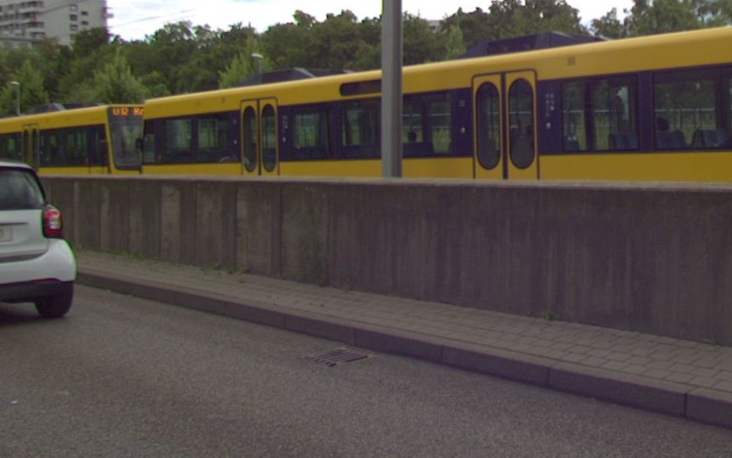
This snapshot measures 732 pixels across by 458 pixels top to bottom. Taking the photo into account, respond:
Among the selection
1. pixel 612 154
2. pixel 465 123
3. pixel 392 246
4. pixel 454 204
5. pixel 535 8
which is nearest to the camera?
pixel 454 204

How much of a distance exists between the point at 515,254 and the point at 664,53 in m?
6.27

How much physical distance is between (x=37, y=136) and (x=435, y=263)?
24.7 m

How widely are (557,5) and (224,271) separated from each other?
5378 centimetres

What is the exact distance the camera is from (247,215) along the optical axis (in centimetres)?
989

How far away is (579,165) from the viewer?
1294 cm

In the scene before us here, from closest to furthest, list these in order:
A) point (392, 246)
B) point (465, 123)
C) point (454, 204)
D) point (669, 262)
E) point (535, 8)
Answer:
point (669, 262)
point (454, 204)
point (392, 246)
point (465, 123)
point (535, 8)

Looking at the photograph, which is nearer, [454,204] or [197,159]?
[454,204]

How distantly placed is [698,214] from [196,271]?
6.45m

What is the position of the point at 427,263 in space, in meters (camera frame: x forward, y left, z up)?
(7.61, -0.56, -0.29)

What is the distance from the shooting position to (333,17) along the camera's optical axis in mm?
79154

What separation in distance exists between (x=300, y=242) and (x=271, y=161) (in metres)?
10.5

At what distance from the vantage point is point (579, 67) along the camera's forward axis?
12761mm

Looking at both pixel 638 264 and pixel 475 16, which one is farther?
pixel 475 16

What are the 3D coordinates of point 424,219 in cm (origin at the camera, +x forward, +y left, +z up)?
(768, -53, 8)

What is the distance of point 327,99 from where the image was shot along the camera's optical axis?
17567mm

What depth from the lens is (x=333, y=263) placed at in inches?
344

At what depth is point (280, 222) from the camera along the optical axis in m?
9.40

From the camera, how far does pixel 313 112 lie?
58.8 feet

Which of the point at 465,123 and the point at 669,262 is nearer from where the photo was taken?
the point at 669,262

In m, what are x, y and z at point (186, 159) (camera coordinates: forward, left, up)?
(22.16, 4.42, 1.74)

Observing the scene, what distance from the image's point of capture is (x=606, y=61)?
1238 cm

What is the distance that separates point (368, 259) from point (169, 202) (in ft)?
12.8
